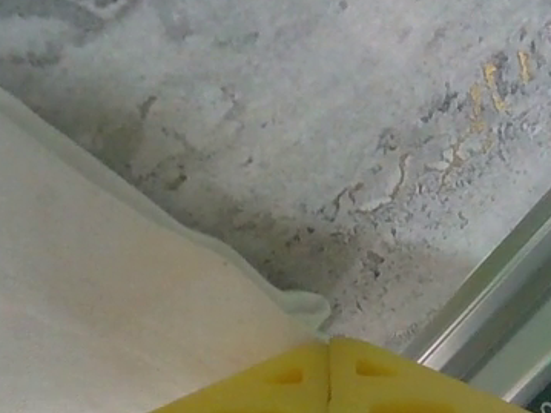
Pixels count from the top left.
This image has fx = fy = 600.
Query: How much lateral travel brings the tool tip in line with the white cloth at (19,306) (centimeters)? Answer in a sentence.
Result: The side offset from the fingertips to the white cloth works out to 4.1 cm to the left.
Query: Depth estimate for the white cloth, please. Answer in centimeters. Answer in a sentence.
Result: The white cloth is at a depth of 7.9 cm.
Query: Find the gripper-frame vertical offset from the pointing axis to the white cloth. Answer in centimeters. Answer in a sentence.
Result: In the gripper frame, the white cloth's up/down displacement from the approach line is 1.9 cm up.
